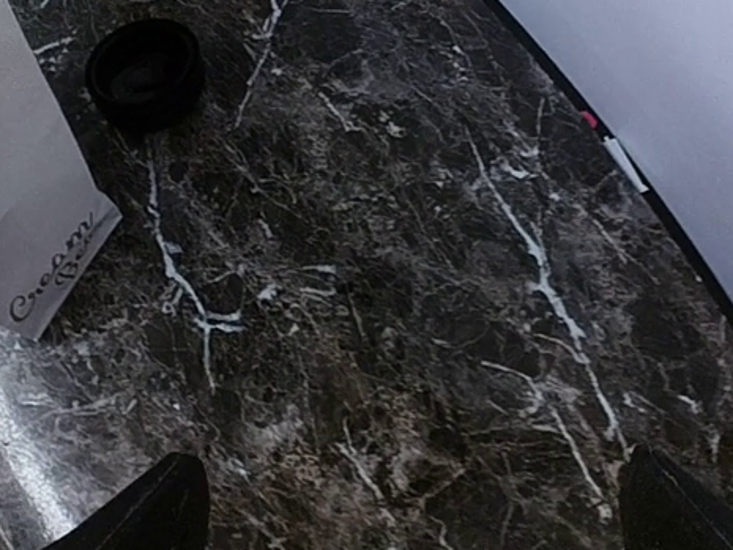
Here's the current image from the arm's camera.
Does the end effector have to travel left to line up with the black lid? yep
On which side, left or right, of the fingers is the paper bag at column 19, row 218? left
how far do the fingers have to go forward to get to the black lid
A rough figure will do. ~32 centimetres
Along the direction of approach, how far does the paper bag lie ahead of the tips? A rough figure will do. ~14 centimetres
